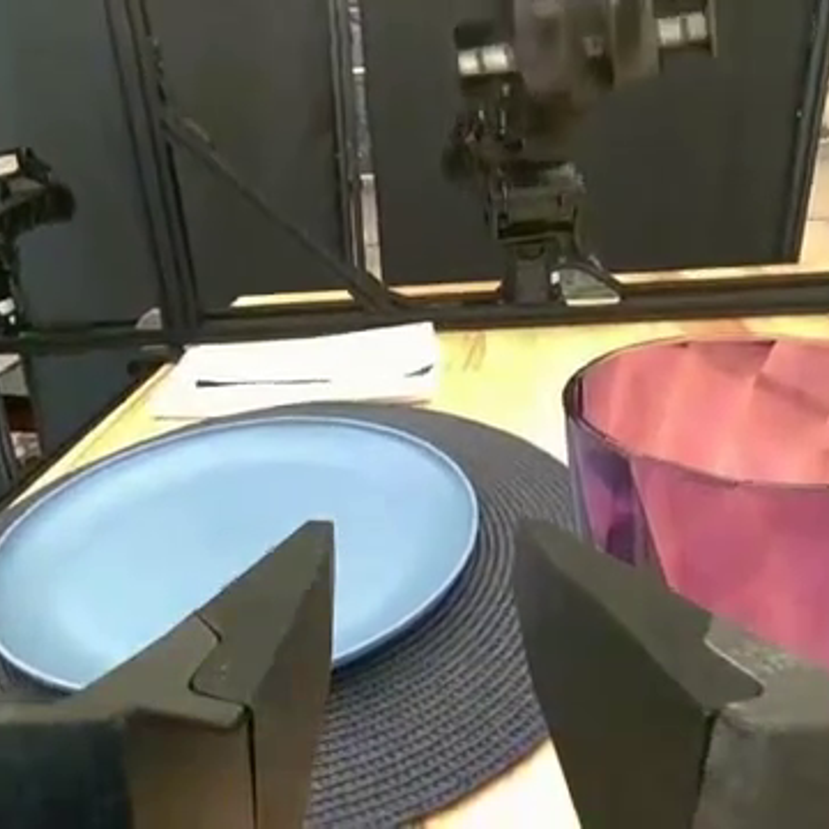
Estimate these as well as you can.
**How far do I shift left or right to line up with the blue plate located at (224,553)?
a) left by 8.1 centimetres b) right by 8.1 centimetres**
a

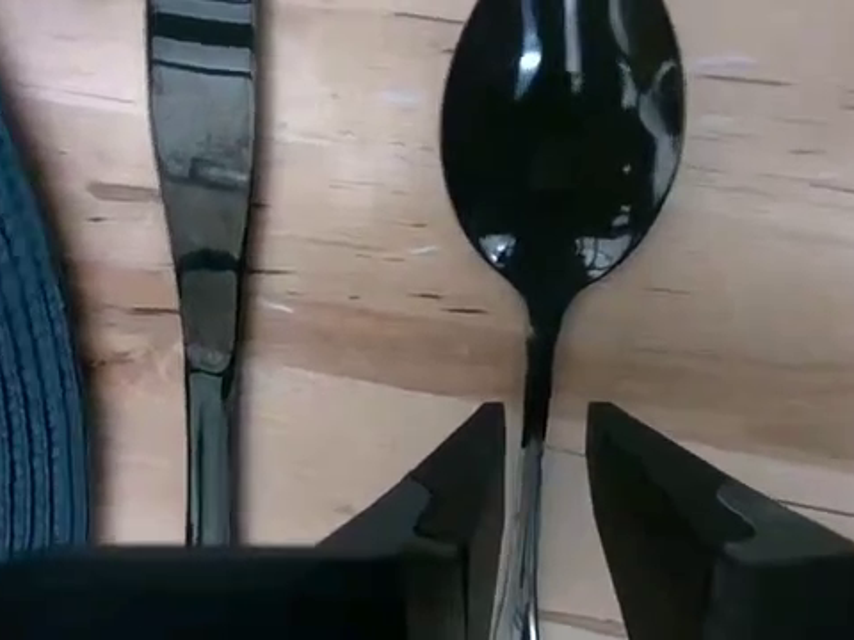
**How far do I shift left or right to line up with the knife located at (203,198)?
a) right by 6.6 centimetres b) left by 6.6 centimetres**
b

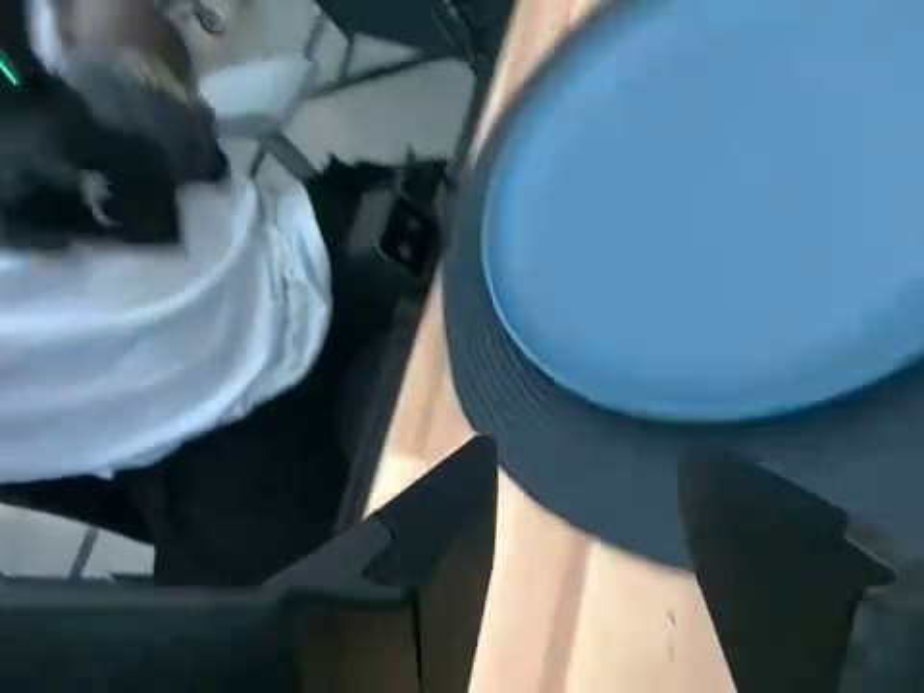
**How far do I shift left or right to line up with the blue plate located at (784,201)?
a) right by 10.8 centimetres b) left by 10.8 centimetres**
a

